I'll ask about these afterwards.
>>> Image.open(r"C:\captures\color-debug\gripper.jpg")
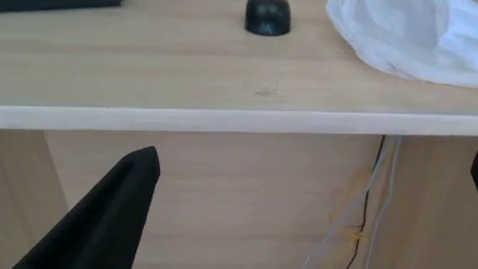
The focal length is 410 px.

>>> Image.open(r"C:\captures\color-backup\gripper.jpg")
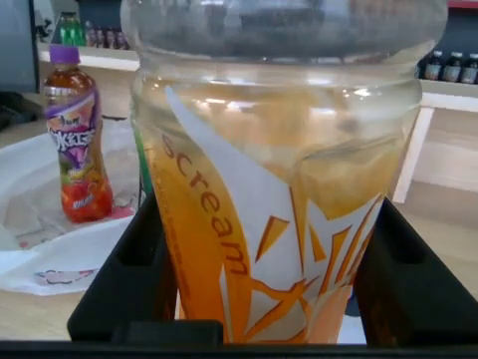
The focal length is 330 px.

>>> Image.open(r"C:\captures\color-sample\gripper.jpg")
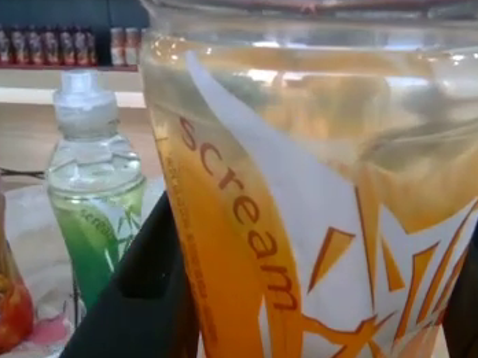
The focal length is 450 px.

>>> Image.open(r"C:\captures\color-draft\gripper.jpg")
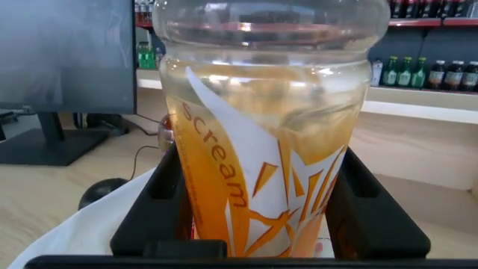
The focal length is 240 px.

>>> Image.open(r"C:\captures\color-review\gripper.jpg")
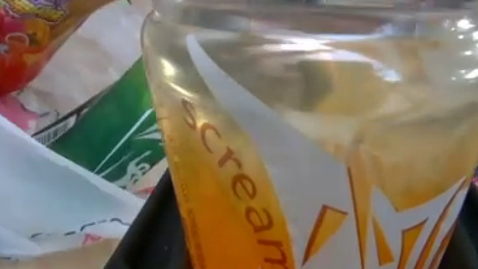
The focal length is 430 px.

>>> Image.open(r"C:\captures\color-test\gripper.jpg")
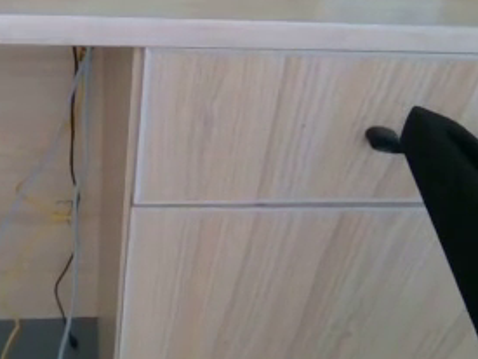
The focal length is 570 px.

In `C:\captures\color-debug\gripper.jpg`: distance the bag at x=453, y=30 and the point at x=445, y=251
48.4 cm
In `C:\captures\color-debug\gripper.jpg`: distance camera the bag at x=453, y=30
28.1 cm
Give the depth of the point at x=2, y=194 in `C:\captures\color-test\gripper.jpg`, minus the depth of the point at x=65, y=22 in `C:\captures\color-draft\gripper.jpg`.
44.2 cm
